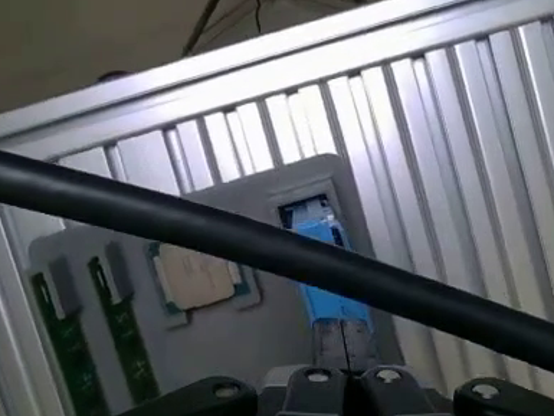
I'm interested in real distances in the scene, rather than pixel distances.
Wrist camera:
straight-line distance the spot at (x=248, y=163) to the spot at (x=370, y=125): 7.9 cm
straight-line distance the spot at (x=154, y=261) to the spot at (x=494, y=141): 21.9 cm
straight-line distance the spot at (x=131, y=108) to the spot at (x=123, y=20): 91.0 cm
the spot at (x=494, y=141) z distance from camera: 34.2 cm
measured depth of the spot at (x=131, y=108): 35.8 cm
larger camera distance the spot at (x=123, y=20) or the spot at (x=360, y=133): the spot at (x=123, y=20)
